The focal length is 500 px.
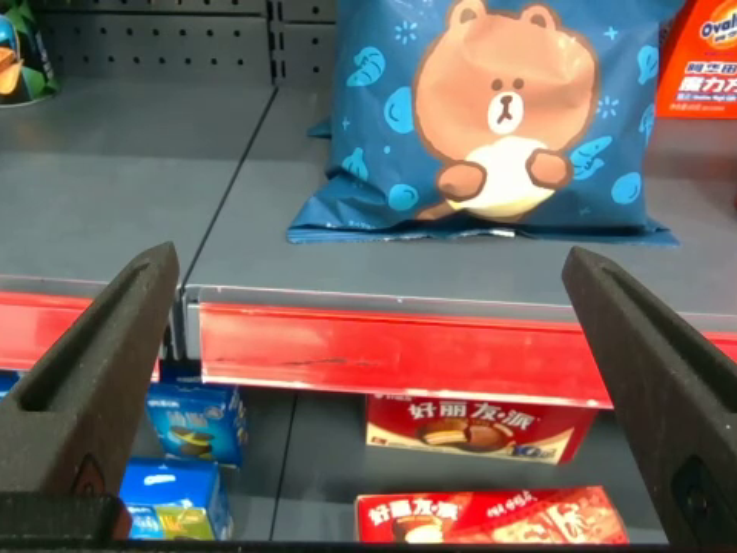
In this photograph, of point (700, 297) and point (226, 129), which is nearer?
point (700, 297)

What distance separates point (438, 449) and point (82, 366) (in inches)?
24.89

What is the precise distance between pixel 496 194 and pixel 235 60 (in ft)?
1.032

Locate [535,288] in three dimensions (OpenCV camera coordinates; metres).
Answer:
(0.084, 0.006, 0.261)

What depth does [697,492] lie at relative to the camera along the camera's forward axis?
8.0cm

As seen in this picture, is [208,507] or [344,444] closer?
[208,507]

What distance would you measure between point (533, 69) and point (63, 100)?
0.398 m

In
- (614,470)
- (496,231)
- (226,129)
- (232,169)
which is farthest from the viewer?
(614,470)

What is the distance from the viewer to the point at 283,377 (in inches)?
9.93

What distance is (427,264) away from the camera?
27.2 centimetres

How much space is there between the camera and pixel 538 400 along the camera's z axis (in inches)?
10.07

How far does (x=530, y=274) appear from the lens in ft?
0.886

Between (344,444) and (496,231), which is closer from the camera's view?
(496,231)

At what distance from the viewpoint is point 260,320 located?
244 mm

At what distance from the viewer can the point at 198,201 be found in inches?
12.17

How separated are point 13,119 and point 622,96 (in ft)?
1.452

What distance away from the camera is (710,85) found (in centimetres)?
42.4

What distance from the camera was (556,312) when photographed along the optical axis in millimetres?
249

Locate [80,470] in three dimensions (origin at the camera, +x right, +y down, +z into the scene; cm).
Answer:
(-4.3, 2.9, 7.1)

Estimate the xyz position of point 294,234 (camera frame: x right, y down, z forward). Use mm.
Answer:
(-42, -24, 281)

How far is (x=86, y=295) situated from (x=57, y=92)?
295 millimetres

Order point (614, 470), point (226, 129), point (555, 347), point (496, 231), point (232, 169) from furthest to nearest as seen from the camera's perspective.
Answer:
point (614, 470) > point (226, 129) > point (232, 169) > point (496, 231) > point (555, 347)

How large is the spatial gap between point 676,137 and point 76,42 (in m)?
0.531
